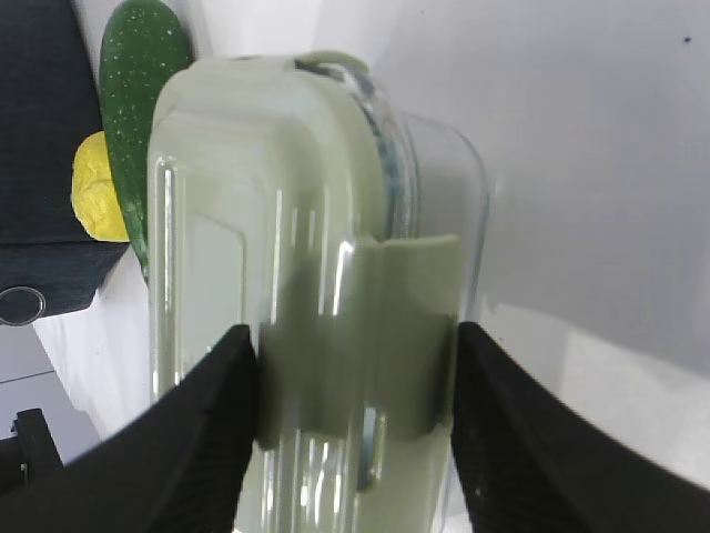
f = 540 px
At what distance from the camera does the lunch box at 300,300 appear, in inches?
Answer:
Approx. 3.8 inches
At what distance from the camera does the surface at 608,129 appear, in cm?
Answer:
Approx. 11.4 centimetres
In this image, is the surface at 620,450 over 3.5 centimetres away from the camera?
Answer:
Yes
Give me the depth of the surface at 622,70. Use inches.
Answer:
Approx. 4.3 inches
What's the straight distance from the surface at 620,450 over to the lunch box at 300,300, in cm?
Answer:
Approx. 5.3 centimetres
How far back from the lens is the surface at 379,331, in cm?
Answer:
Approx. 9.2 centimetres
